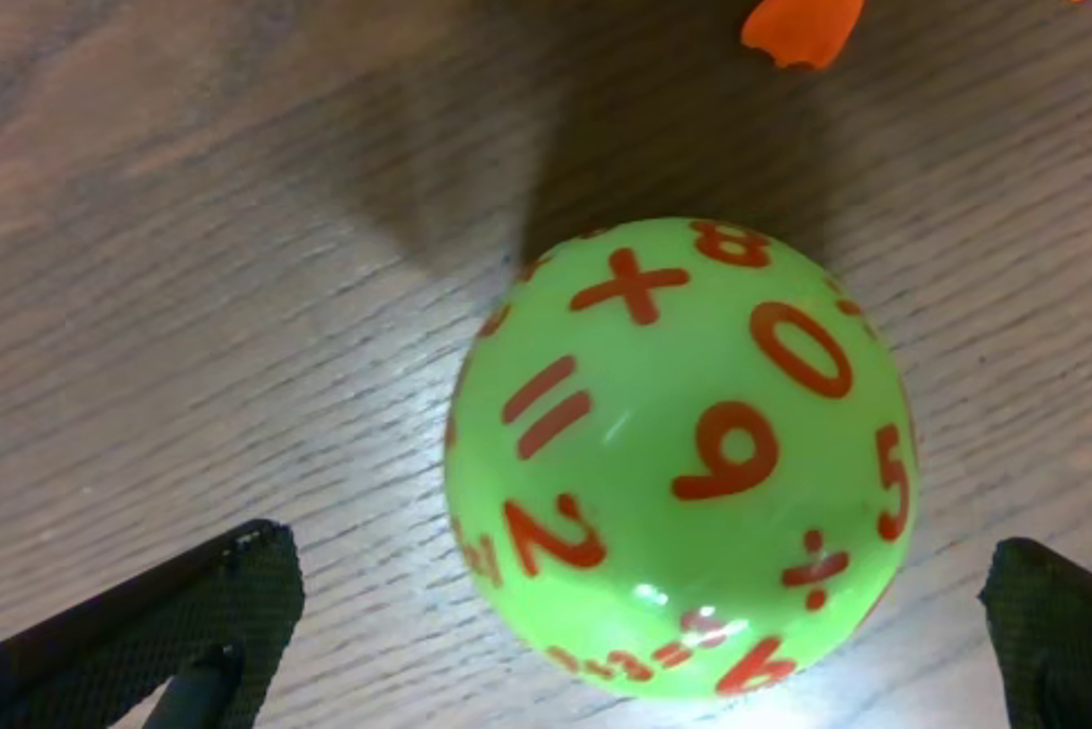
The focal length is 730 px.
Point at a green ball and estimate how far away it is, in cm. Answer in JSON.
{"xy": [680, 459], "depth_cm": 7.5}
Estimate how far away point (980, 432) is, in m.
0.146
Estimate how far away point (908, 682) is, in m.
0.169
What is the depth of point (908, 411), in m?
0.092
